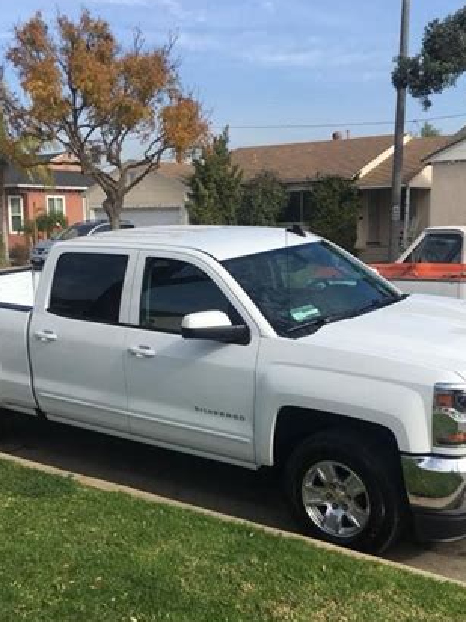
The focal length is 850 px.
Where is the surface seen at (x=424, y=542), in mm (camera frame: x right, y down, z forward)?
(1061, 1281, 4659)

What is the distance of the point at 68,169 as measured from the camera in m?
48.5

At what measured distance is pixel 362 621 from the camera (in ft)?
11.6

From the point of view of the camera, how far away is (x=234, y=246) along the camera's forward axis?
550cm

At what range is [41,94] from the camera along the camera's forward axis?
28.9 m

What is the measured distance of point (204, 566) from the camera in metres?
4.08

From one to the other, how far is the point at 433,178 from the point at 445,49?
1096cm

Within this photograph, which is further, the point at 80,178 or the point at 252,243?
the point at 80,178

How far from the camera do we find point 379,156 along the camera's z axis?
31988 millimetres

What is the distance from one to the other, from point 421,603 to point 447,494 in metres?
0.62

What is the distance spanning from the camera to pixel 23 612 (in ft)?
11.9

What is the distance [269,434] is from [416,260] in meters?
6.73

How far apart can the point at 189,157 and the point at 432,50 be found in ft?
49.6

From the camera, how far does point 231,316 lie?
508 centimetres

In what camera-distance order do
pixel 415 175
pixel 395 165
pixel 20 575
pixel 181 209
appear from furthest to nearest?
pixel 181 209 > pixel 415 175 > pixel 395 165 > pixel 20 575

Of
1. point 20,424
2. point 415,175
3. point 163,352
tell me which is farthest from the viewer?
point 415,175

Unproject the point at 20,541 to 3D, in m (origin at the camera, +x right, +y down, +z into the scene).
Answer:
(-1.12, 1.21, 4.43)

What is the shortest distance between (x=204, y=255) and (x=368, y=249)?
88.2 ft

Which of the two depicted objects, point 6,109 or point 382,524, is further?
point 6,109

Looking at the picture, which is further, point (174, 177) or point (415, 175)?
point (174, 177)

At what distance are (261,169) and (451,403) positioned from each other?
2985 centimetres

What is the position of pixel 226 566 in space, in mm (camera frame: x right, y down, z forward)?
(-29, 1243, 4081)

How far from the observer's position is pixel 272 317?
5.01m
